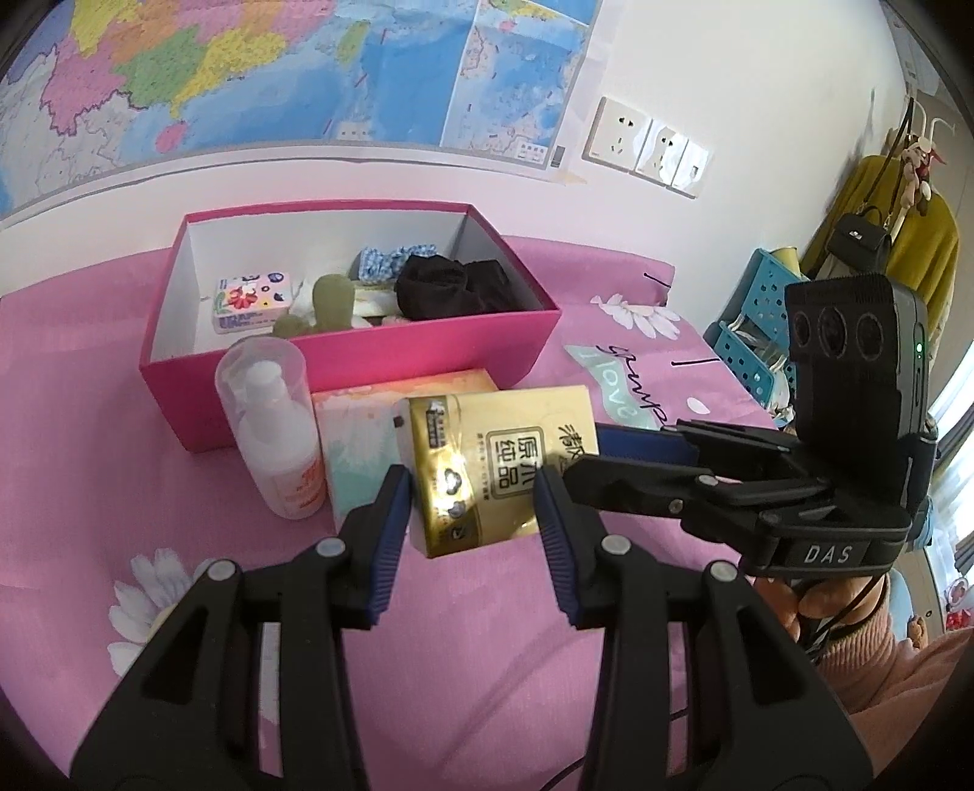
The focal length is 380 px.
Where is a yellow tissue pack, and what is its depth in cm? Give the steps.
Pixel: (500, 450)
Endpoints: (491, 392), (510, 538)
Span in the image = √((510 − 491)² + (538 − 392)²) = 147 px
True span ≈ 4.9 cm
Distance = focal length × true span / span in the image = 380 × 4.9 / 147 = 12.7 cm
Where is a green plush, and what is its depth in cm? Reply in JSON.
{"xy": [332, 302], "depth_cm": 21.2}
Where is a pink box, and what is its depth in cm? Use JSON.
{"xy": [390, 359], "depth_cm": 22.3}
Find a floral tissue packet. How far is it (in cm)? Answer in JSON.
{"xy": [246, 302], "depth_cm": 27.1}
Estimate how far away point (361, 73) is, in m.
0.238
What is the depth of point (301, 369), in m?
0.149
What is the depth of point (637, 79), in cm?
30.6
